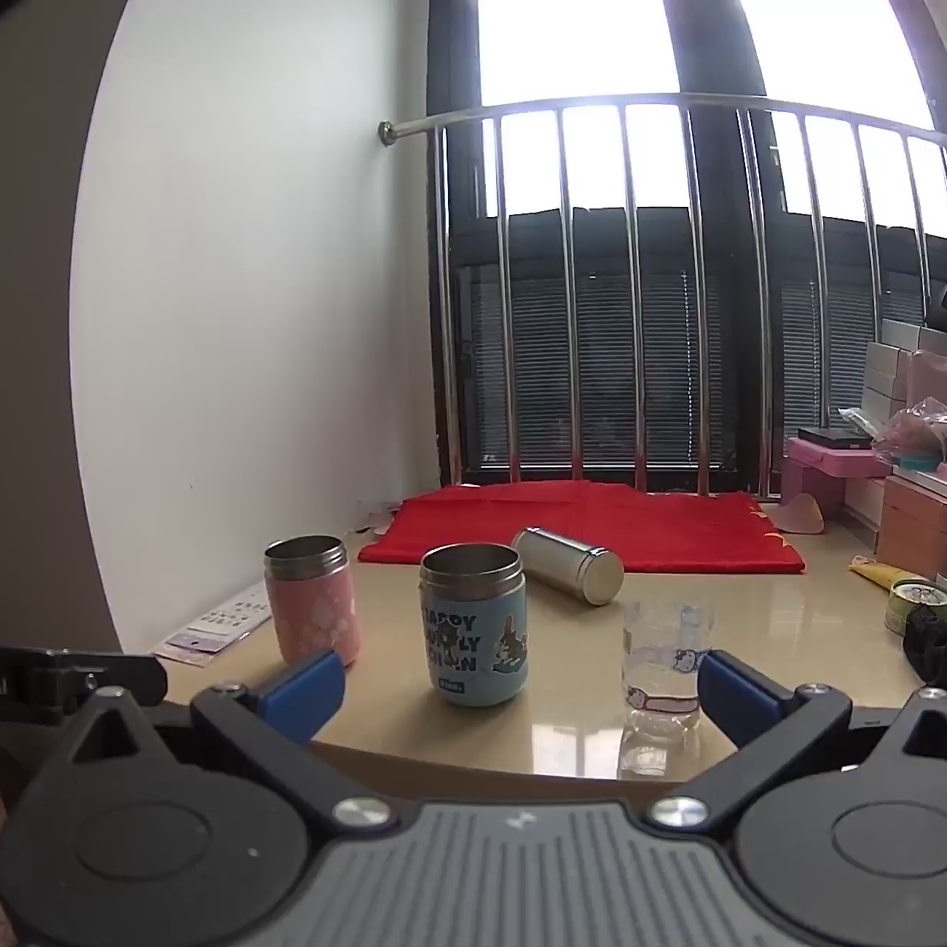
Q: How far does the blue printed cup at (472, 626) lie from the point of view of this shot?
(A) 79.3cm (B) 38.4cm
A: B
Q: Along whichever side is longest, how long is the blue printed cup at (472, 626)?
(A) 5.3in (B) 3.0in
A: A
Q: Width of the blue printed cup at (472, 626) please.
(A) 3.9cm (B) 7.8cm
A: B
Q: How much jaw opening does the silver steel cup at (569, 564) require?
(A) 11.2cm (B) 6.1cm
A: B
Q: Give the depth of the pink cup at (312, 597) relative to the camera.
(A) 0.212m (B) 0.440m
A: B
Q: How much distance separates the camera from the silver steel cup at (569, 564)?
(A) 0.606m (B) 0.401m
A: A
